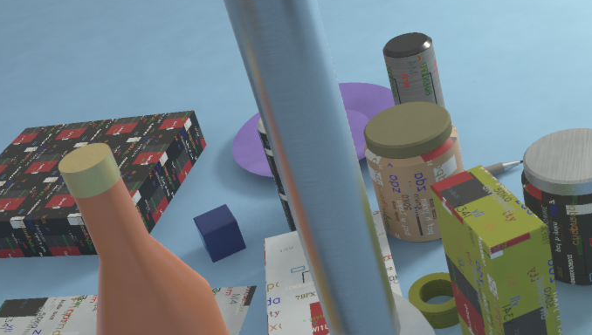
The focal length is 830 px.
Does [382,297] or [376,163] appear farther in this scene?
[376,163]

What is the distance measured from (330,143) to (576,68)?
0.67 metres

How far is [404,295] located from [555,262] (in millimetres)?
135

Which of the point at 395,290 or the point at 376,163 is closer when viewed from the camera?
the point at 395,290

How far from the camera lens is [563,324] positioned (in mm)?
675

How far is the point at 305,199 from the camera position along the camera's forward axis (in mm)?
457

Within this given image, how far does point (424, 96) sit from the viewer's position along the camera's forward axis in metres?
0.89

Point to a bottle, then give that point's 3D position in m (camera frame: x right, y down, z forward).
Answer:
(141,276), at (-0.089, 0.063, 0.481)

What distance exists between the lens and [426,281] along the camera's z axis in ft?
2.40

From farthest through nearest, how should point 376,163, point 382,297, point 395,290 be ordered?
point 376,163 → point 395,290 → point 382,297

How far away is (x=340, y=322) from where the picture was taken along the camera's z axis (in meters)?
0.51

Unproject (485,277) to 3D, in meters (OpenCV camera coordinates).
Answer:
(0.122, 0.071, 0.538)

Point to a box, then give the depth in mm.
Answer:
(499,271), 519 mm

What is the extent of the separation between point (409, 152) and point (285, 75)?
35.4 cm

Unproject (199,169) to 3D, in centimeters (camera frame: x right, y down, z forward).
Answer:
(-12.1, 0.3, 104.6)

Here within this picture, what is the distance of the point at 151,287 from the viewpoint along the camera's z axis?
0.48 m

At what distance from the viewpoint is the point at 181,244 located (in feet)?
3.00

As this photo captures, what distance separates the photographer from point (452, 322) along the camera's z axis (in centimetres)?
70.2

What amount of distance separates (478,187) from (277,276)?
0.859 feet
